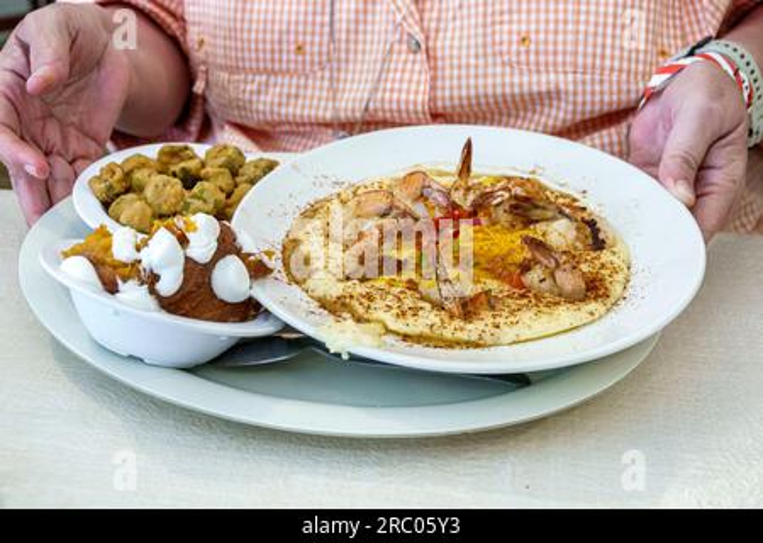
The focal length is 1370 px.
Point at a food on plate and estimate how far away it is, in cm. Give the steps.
Position in the image: (458, 257)
Opposite edges: (285, 246), (628, 267)
Span in the image = sqrt((628 - 285)^2 + (267 - 246)^2) = 344 px
Real span: about 20.1 cm
Distance from the camera = focal length * real span / span in the image = 1370 * 20.1 / 344 = 80.0 cm
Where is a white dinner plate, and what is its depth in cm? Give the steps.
Position in the image: (314, 377)
Opposite edges: (34, 311), (614, 382)
Span in the image = sqrt((614 - 34)^2 + (382 - 311)^2) = 584 px
Real span: about 31.4 cm
Distance from the camera = focal length * real span / span in the image = 1370 * 31.4 / 584 = 73.7 cm
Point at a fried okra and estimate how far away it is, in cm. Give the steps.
Position in the image: (133, 212)
Opposite edges: (114, 202), (151, 223)
Span in the image = sqrt((151 - 114)^2 + (223 - 202)^2) = 43 px
Real span: about 2.6 cm
Distance from the camera = focal length * real span / span in the image = 1370 * 2.6 / 43 = 82.8 cm
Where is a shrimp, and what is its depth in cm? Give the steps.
Position in the image: (553, 272)
Opposite edges: (523, 241), (584, 297)
Span in the image = sqrt((584 - 523)^2 + (297 - 241)^2) = 83 px
Real span: about 4.7 cm
Distance from the camera = focal length * real span / span in the image = 1370 * 4.7 / 83 = 77.6 cm
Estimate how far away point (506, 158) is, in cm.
94.1
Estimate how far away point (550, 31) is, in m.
0.988
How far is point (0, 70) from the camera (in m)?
0.916
